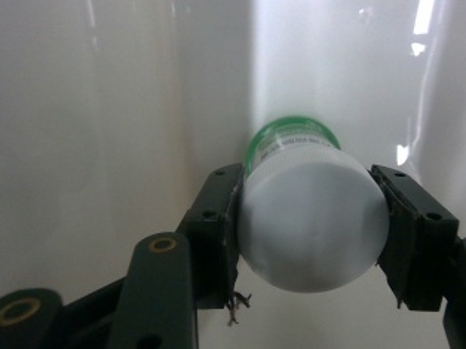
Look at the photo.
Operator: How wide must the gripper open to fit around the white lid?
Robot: 4 cm
